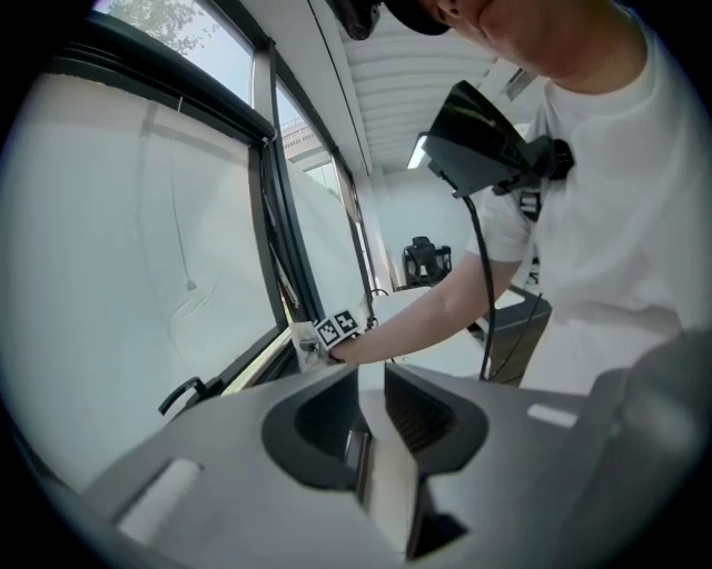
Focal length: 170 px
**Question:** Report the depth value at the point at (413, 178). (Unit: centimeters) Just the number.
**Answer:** 303.6

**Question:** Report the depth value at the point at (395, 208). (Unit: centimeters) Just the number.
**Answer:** 314.4

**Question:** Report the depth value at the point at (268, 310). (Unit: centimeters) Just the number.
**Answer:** 55.6

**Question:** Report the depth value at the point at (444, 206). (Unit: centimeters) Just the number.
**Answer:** 299.4

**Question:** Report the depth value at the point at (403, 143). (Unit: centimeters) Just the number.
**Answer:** 219.9

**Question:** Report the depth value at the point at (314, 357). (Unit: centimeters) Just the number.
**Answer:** 40.9

